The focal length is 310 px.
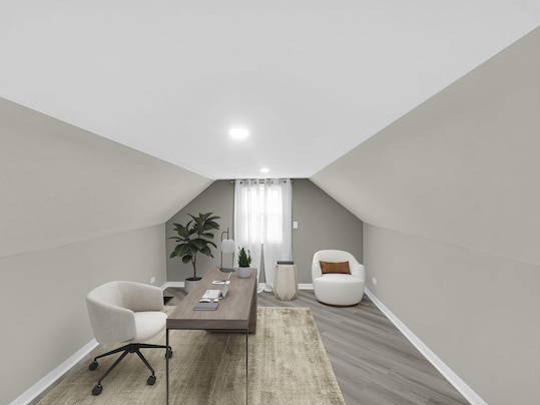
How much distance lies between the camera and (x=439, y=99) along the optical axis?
130cm

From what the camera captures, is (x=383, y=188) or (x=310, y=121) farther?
(x=383, y=188)

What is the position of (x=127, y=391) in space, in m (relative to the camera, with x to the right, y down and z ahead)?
(-1.25, 1.66, 2.61)

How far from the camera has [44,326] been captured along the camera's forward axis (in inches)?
105

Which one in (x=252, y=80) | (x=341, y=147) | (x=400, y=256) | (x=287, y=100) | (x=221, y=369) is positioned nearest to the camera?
(x=252, y=80)

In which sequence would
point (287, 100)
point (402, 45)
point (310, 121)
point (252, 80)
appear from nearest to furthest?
point (402, 45) < point (252, 80) < point (287, 100) < point (310, 121)

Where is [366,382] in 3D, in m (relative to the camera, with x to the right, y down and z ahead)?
(0.89, 1.67, 2.86)

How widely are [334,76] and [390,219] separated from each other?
9.81ft

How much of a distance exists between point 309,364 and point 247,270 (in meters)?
1.25

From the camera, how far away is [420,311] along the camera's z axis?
3.57 m

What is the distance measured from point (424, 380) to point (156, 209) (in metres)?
3.91

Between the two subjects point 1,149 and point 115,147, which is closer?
point 1,149

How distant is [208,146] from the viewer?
2573 millimetres

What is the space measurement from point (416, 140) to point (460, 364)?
2.19 metres

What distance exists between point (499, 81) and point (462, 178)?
833 millimetres

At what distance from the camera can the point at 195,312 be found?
2561 mm

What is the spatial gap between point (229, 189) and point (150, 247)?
1.84 m

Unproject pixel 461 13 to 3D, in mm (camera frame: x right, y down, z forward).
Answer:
(475, -470, 786)

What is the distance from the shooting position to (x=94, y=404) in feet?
7.94

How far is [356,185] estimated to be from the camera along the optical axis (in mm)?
3640

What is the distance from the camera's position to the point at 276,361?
3.20m

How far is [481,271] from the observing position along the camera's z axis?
2.56 metres

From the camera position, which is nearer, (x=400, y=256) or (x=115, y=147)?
(x=115, y=147)
